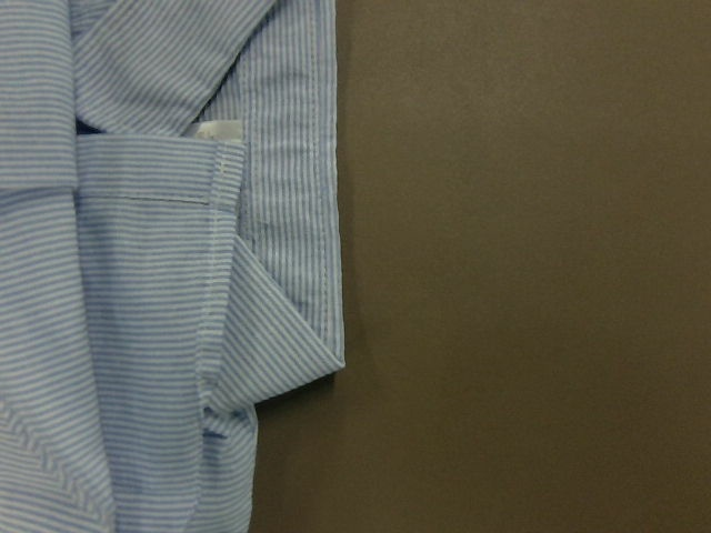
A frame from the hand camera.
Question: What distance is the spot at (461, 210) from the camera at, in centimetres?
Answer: 20.3

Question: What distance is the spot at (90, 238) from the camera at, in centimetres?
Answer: 19.0

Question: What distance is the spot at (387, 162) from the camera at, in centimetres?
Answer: 20.3

